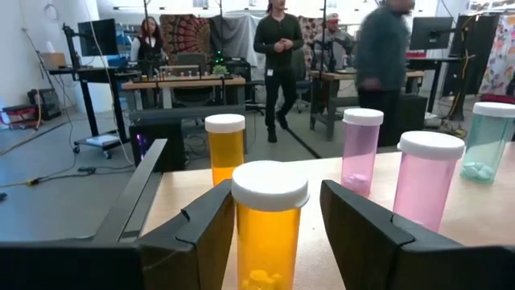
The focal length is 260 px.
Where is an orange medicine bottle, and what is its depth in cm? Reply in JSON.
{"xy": [270, 196], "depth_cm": 8.2}
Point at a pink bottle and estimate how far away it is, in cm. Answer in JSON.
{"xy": [431, 149], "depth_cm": 11.9}
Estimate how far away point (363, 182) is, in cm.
19.2
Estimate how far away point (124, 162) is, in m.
2.809
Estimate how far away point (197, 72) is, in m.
2.550
